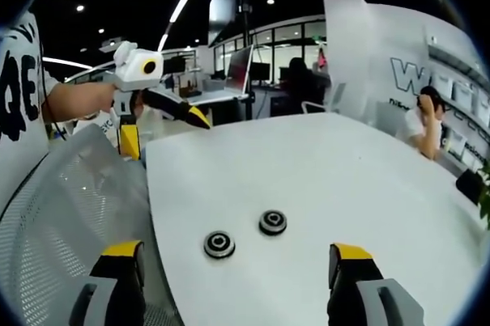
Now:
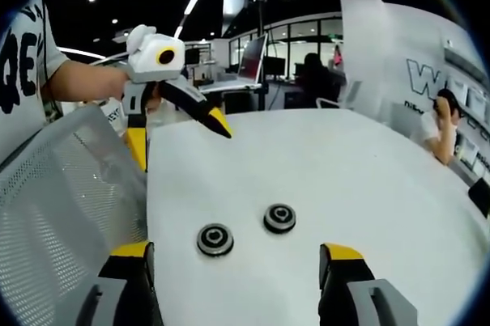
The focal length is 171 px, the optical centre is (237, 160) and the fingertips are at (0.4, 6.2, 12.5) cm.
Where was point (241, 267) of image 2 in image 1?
[243, 268]
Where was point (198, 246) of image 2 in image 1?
[205, 250]
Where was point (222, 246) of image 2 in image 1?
[226, 249]
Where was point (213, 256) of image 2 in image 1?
[218, 258]
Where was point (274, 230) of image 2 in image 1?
[269, 232]
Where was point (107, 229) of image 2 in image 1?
[110, 239]
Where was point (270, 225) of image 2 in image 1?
[265, 228]
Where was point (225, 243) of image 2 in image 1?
[228, 247]
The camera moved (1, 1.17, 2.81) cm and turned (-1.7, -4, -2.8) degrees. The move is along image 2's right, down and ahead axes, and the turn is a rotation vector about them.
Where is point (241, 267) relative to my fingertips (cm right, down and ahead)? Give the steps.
Same point in image 1: (243, 268)
Lens distortion: too large to triangulate
Depth by eye ≈ 16.6 cm
Right of the camera ≈ 0.5 cm
Down from the camera ≈ 12.1 cm
From the fingertips = (right, down, depth) - fingertips = (0.5, 12.1, 16.6) - (0.4, 6.2, 12.5) = (0.1, 5.9, 4.1) cm
Would closing now pinch that exact spot? no
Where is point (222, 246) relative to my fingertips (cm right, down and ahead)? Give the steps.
Same point in image 1: (226, 249)
Lens distortion: too large to triangulate
Depth by eye ≈ 17.4 cm
Right of the camera ≈ -1.6 cm
Down from the camera ≈ 9.7 cm
From the fingertips = (right, down, depth) - fingertips = (-1.6, 9.7, 17.4) - (0.4, 6.2, 12.5) = (-2.0, 3.5, 4.9) cm
Would closing now pinch that exact spot? no
